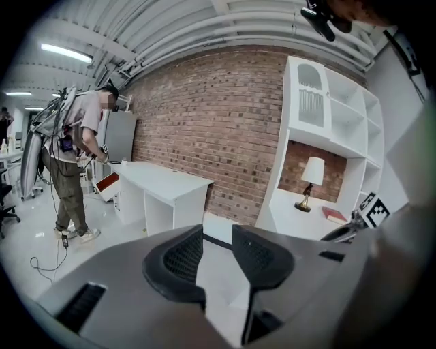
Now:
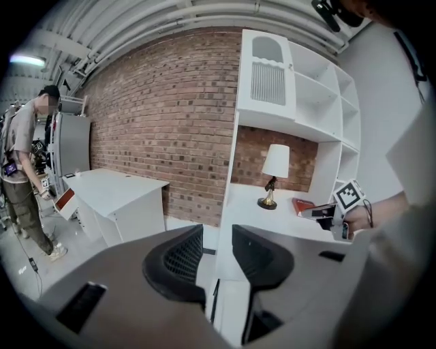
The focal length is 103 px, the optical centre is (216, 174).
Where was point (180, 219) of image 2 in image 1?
[217, 216]
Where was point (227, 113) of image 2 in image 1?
[273, 127]
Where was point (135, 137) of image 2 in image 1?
[186, 138]
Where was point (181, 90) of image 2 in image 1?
[232, 103]
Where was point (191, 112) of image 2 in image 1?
[241, 123]
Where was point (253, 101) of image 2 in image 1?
[299, 122]
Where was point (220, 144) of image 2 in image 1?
[265, 153]
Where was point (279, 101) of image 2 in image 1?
[319, 123]
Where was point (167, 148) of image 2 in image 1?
[217, 152]
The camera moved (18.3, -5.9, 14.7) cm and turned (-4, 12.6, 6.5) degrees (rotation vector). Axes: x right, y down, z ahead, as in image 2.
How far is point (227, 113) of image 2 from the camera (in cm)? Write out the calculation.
Same point in image 1: (273, 127)
Lens distortion: too large to triangulate
Depth: about 74.0 cm
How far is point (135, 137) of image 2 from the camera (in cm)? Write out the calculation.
Same point in image 1: (186, 138)
Lens distortion: too large to triangulate
Depth: about 87.4 cm
